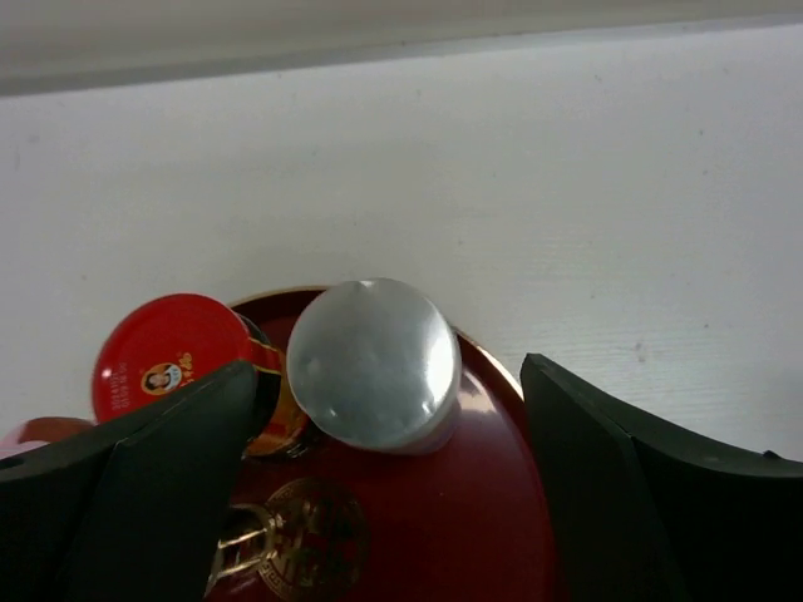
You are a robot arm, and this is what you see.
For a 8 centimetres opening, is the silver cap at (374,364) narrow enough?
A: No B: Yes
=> B
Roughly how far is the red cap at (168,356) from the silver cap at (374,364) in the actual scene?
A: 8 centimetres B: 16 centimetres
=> A
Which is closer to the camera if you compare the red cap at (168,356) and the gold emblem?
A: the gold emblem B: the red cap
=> B
